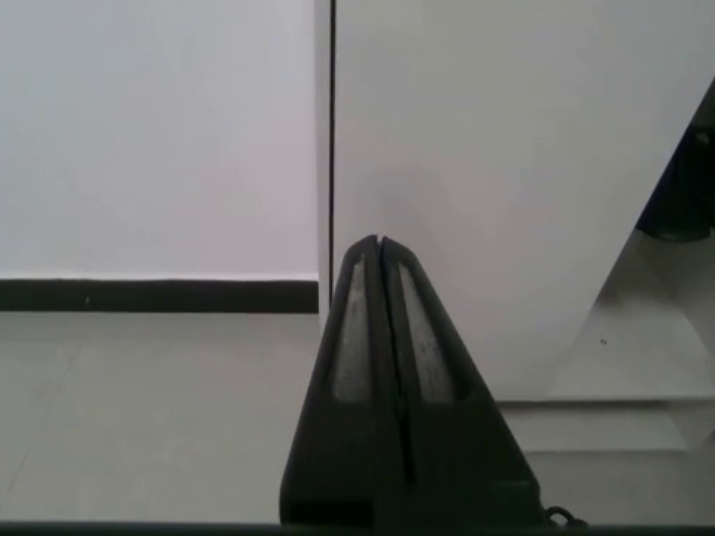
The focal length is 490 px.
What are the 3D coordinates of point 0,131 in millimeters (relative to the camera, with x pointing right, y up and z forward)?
(-392, 150, 519)

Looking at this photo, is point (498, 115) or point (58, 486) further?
point (58, 486)

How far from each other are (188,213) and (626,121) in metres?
0.483

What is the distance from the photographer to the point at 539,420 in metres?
0.594

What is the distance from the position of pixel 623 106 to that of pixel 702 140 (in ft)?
0.849

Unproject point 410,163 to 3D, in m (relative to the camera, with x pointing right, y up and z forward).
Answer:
(0.032, 0.064, 0.298)

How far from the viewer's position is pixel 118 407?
59.4 centimetres

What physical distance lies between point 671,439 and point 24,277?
86.0 cm

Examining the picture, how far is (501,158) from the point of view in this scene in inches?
11.83

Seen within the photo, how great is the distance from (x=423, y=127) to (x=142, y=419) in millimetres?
503

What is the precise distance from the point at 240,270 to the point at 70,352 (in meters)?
0.258

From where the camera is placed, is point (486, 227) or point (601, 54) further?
point (486, 227)

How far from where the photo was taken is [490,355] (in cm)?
43.2

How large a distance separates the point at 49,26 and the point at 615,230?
1.728 ft

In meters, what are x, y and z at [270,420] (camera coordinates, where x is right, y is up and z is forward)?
(-0.108, -0.188, 0.593)

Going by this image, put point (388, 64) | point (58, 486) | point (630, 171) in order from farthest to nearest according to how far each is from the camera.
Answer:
point (58, 486) → point (630, 171) → point (388, 64)

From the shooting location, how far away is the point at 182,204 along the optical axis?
0.591 meters

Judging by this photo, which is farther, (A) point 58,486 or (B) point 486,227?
(A) point 58,486

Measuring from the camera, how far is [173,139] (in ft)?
1.753

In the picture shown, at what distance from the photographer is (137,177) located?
566mm

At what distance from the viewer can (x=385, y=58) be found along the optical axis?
256 millimetres

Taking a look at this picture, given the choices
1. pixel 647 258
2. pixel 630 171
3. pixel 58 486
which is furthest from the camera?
pixel 647 258

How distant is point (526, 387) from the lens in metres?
0.470
